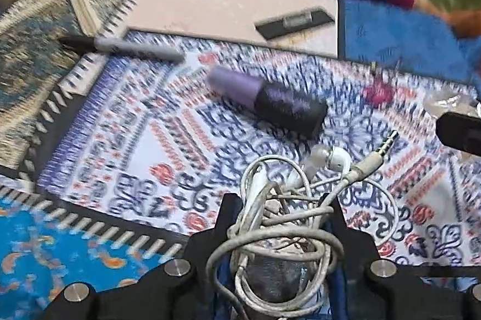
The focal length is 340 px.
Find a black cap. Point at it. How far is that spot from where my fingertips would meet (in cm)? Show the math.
Where the fingertips would meet: at (281, 208), depth ≈ 13.1 cm
Black cap: at (266, 100), depth ≈ 21.9 cm
Ahead = object depth − fingertip depth = 21.9 − 13.1 = 8.8 cm
Right of the fingertips ≈ -1.0 cm
Down from the fingertips ≈ -4.8 cm
Distance = √(ahead² + right² + down²) = √(8.8² + (-1.0)² + (-4.8)²) = 10.1 cm
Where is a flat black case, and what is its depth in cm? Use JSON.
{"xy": [295, 20], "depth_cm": 31.1}
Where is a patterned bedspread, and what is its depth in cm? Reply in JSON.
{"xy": [6, 248], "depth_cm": 14.9}
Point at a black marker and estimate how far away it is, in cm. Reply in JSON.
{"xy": [120, 47], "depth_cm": 25.6}
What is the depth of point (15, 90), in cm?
22.9
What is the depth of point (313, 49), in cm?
28.8
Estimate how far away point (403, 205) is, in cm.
20.2
